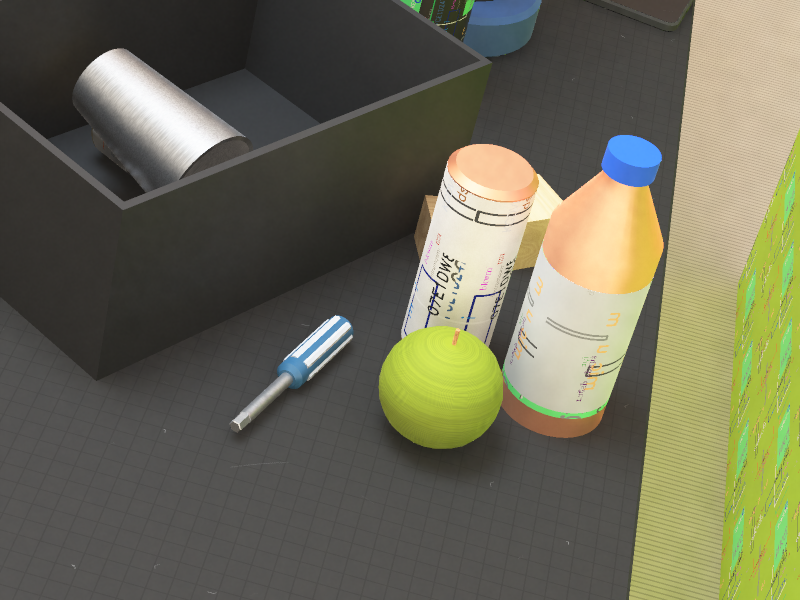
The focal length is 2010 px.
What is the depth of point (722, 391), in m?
2.61
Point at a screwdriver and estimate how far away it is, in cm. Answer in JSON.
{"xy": [300, 365], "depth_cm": 114.2}
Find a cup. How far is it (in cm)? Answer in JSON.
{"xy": [152, 121], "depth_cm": 115.5}
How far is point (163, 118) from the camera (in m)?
1.16
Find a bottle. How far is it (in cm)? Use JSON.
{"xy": [585, 296], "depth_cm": 110.4}
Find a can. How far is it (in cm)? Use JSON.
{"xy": [472, 241], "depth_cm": 112.9}
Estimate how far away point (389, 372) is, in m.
1.11
